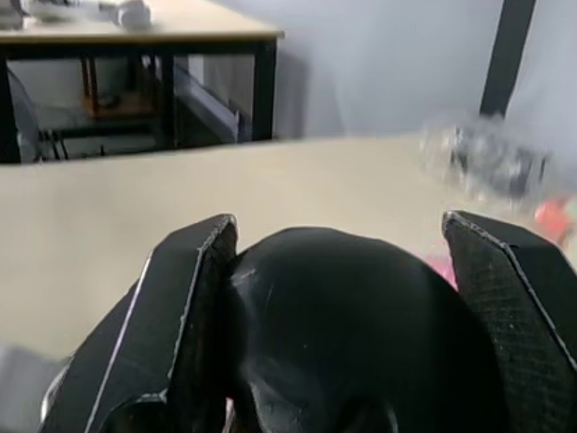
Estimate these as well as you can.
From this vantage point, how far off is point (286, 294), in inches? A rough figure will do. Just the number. 3
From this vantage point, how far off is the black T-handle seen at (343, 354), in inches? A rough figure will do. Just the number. 3
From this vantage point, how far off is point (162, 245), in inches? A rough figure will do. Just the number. 3
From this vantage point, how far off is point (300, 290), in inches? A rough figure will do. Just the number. 3
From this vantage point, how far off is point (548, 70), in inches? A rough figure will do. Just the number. 36
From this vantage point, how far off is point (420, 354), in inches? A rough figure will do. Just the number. 3
